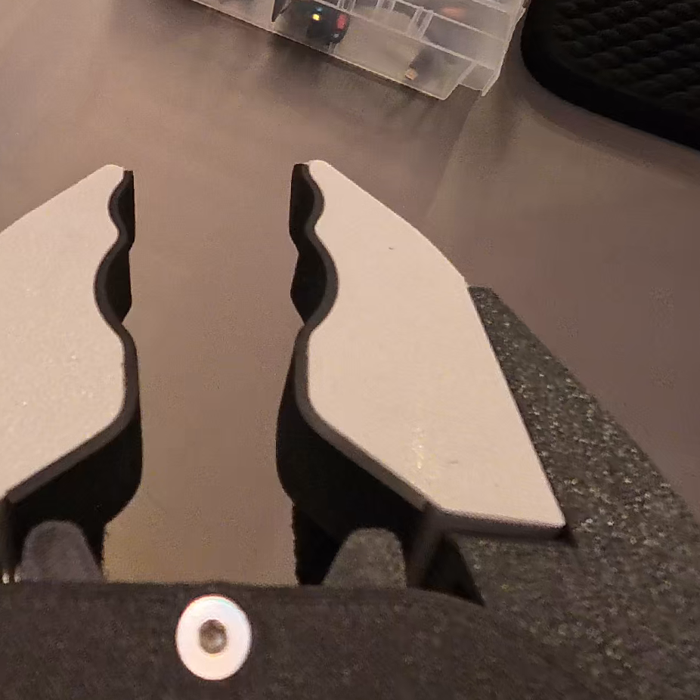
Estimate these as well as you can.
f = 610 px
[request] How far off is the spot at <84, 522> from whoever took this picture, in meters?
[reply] 0.074 m.
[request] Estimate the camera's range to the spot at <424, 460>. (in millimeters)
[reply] 76 mm.
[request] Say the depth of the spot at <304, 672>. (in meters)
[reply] 0.055 m.
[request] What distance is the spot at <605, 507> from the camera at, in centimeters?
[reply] 7.6 cm.
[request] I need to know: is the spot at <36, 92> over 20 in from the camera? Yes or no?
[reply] No.
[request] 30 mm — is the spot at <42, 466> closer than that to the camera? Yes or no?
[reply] No.
